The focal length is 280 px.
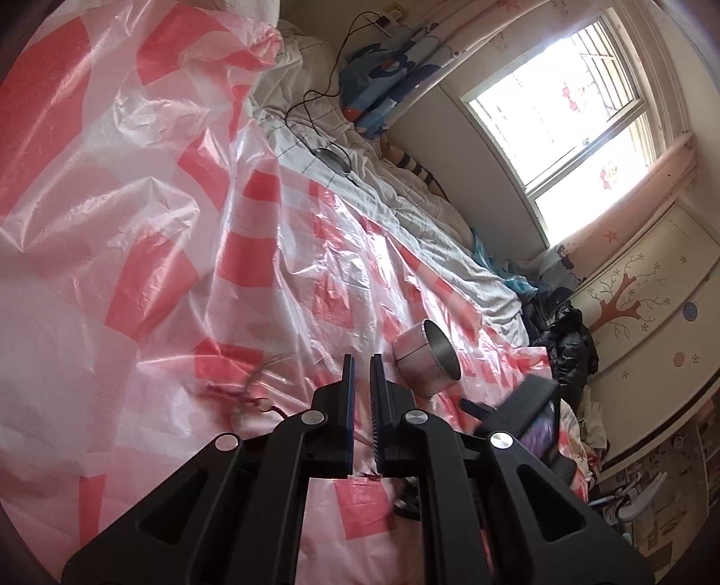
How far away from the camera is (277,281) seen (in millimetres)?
238

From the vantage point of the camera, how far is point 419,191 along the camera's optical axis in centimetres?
95.4

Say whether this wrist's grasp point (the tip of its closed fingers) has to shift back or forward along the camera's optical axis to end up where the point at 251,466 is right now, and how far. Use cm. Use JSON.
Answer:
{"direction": "back", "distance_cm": 7.2}

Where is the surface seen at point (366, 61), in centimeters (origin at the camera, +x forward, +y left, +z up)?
(72.1, -3.3, 81.1)

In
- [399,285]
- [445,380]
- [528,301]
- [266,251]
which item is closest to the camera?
[266,251]

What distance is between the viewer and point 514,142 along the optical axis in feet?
3.833

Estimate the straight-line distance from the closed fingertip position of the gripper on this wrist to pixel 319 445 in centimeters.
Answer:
6.4

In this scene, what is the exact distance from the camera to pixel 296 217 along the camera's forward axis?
0.333m

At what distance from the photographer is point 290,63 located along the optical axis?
17.97 inches

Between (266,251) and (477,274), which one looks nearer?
(266,251)

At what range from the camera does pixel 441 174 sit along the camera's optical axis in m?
1.116

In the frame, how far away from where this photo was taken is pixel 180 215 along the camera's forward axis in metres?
0.124

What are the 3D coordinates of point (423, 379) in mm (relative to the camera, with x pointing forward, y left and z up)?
(324, -81, -106)

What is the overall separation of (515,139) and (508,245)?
23.97 inches

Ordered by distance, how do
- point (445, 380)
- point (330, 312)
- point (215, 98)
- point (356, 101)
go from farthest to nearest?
1. point (356, 101)
2. point (445, 380)
3. point (330, 312)
4. point (215, 98)

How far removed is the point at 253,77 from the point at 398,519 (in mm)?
492

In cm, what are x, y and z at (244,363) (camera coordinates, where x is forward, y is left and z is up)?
(19.3, 8.5, -5.3)

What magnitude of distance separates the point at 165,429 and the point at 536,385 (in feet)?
0.799

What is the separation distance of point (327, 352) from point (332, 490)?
131 millimetres

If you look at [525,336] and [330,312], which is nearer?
[330,312]

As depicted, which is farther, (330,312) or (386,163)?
(386,163)

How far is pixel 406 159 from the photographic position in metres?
1.012

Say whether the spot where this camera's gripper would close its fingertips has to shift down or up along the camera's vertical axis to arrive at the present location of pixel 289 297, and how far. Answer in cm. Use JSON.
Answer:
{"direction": "up", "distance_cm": 3.1}

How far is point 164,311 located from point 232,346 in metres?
0.085

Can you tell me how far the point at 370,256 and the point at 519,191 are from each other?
1.172 meters

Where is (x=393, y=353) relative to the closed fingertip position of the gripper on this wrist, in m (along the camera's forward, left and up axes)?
(0.215, -0.046, -0.042)

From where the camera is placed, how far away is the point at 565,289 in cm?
128.3
